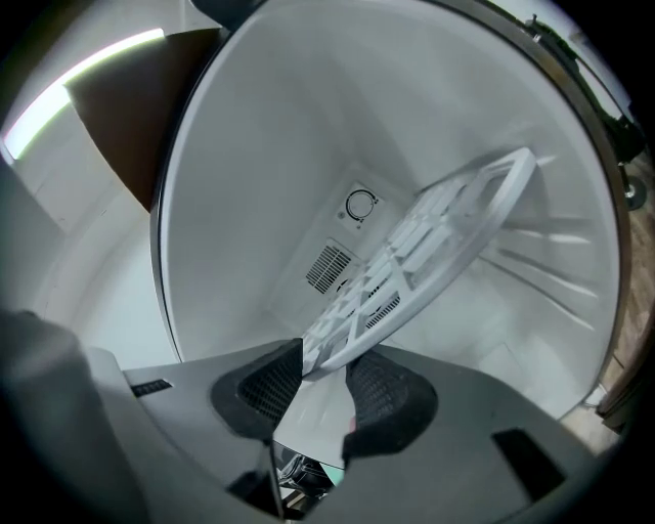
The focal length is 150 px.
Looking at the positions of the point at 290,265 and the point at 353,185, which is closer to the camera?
the point at 353,185

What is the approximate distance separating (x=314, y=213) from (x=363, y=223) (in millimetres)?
77

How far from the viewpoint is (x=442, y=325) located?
23.1cm

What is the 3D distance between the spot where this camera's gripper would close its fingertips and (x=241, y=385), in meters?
0.063

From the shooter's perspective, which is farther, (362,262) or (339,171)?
(362,262)

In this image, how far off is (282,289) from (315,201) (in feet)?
0.618

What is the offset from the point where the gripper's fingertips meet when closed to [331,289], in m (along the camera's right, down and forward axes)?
(0.017, -0.004, 0.171)

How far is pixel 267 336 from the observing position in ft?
0.955

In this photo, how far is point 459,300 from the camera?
20.8cm

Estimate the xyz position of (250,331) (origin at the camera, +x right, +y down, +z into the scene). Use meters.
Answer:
(-0.150, 0.137, 0.276)

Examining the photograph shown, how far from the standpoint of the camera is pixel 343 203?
0.737ft

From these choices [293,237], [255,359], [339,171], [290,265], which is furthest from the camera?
[290,265]

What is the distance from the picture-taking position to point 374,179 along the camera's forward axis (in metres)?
0.199

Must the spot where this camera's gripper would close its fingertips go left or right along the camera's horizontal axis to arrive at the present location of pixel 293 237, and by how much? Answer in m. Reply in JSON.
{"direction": "left", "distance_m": 0.043}

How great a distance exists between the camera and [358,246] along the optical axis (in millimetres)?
239

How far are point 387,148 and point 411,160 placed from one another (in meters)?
0.025

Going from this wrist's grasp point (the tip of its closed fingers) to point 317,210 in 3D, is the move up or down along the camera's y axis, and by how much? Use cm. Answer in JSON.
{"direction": "up", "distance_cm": 13.4}

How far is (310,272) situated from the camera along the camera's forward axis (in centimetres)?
28.0

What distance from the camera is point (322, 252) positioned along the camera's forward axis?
26.0cm

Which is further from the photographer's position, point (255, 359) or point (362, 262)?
point (362, 262)

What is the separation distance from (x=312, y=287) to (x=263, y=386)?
22.5 cm

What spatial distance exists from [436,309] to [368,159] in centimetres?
25.7

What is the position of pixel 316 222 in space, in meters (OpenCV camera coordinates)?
(-0.015, -0.065, 0.246)

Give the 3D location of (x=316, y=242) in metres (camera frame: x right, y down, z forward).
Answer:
(-0.015, -0.034, 0.257)

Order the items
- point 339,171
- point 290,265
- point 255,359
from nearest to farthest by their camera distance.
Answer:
point 255,359, point 339,171, point 290,265

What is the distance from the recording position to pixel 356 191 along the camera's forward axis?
214 mm

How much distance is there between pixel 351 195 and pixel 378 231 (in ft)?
0.219
